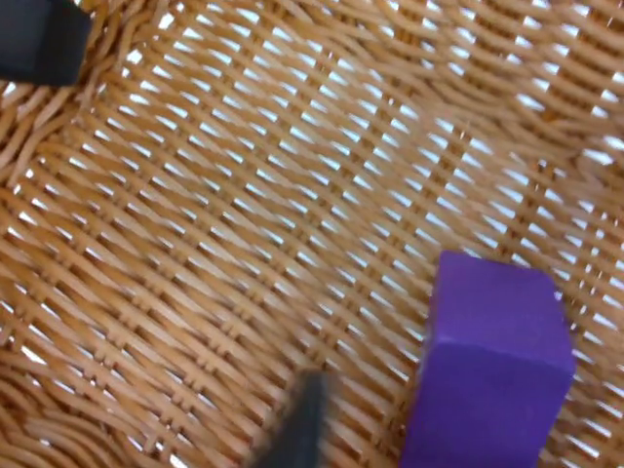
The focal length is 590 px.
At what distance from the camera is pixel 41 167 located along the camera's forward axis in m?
0.21

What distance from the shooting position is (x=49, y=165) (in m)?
0.21

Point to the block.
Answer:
(492,361)
